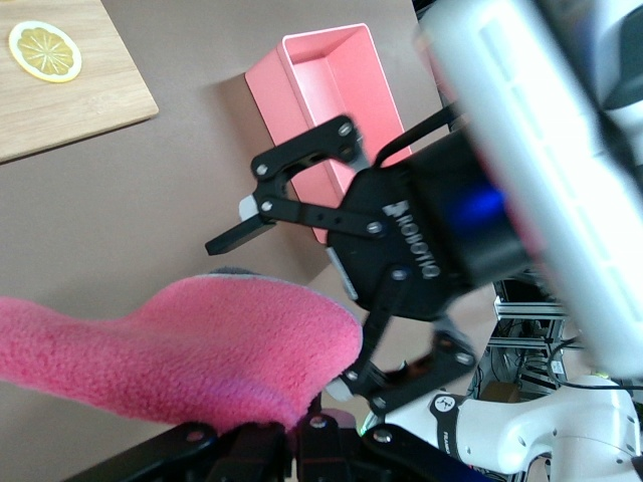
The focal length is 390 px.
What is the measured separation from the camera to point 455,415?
0.727 m

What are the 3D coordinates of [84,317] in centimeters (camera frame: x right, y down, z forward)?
(-25.2, 7.6, 40.7)

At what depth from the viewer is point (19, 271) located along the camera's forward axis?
1.214 ft

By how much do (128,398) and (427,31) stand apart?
152mm

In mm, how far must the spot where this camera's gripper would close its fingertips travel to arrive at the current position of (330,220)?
86

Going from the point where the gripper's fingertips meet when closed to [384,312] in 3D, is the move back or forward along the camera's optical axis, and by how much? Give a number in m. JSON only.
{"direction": "forward", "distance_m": 0.030}

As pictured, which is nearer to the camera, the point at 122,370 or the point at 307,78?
the point at 122,370

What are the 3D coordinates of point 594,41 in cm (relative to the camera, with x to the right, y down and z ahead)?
(8.2, -6.2, 11.7)

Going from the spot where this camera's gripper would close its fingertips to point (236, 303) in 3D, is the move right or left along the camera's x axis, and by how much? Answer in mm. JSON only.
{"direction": "left", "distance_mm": 24}

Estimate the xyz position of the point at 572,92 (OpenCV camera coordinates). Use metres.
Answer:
(0.077, -0.047, 0.119)

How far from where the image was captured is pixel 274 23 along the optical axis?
2.215ft

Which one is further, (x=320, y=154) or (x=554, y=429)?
(x=554, y=429)

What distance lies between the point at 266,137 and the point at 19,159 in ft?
1.104

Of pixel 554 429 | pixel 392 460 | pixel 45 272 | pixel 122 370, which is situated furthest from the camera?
pixel 554 429

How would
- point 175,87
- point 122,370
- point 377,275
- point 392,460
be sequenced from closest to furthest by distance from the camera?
point 392,460, point 122,370, point 377,275, point 175,87

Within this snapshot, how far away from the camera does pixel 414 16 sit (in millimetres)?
1105

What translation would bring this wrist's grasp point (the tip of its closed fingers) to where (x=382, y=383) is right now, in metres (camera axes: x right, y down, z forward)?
(0.042, 0.012, 0.046)

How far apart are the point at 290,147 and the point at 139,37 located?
1.341 feet

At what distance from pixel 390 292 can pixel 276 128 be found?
1.604 feet

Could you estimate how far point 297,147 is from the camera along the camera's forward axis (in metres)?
0.209

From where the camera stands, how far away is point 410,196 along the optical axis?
7.51 inches

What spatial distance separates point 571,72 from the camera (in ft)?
0.391

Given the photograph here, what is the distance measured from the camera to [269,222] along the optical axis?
21.7 cm

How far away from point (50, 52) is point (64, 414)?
372mm

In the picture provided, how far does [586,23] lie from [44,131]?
0.461 m

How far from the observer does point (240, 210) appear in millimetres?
220

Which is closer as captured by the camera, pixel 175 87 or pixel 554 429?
pixel 175 87
